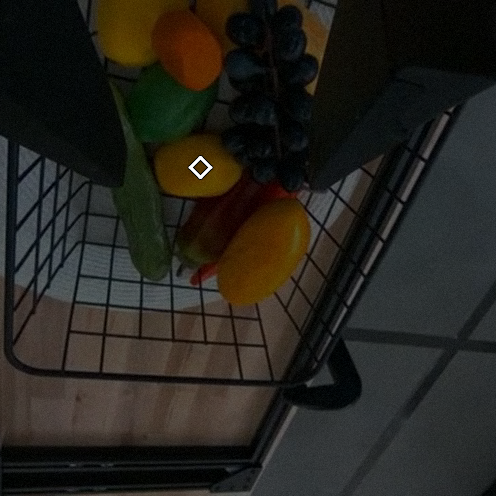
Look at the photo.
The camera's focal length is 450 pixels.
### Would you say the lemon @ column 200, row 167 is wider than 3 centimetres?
yep

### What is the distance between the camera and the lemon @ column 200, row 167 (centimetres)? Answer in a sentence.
The distance between the lens and the lemon @ column 200, row 167 is 31.3 centimetres.

